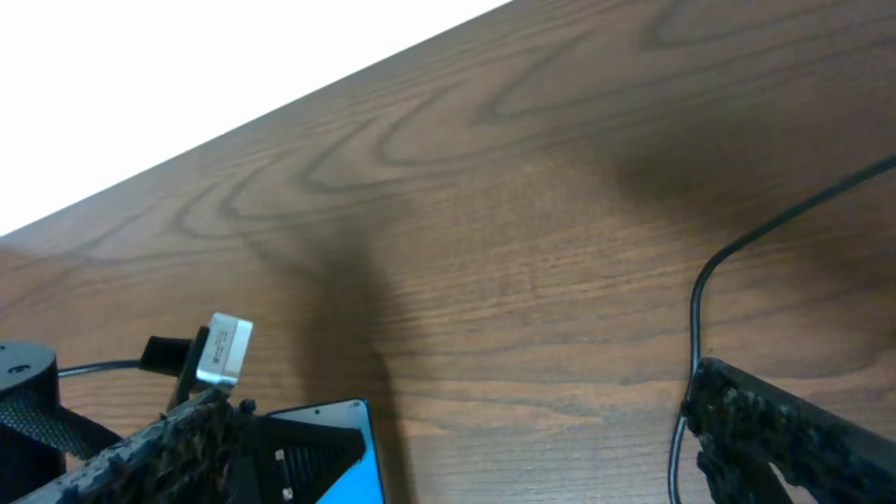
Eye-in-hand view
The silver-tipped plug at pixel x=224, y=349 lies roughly 0.210 m from the fingertips.
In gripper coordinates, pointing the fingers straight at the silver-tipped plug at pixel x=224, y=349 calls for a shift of 0.128 m to the left and 0.090 m down.
